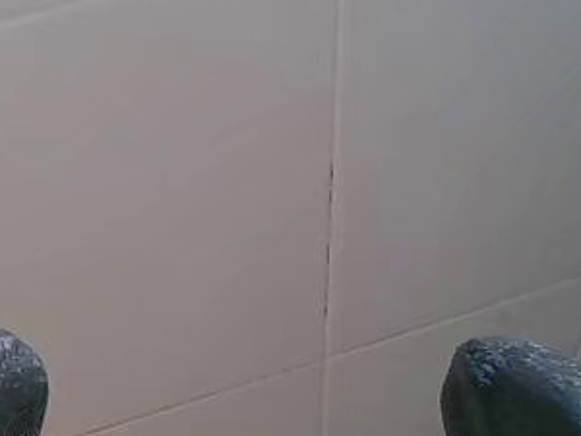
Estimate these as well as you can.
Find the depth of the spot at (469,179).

Maybe 0.403 meters.

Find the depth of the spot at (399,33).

Maybe 0.330 meters.

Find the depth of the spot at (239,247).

Maybe 0.373 meters.

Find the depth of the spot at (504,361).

Maybe 0.091 meters.

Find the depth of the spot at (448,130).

Maybe 0.377 meters.

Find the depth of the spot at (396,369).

Maybe 0.490 meters.

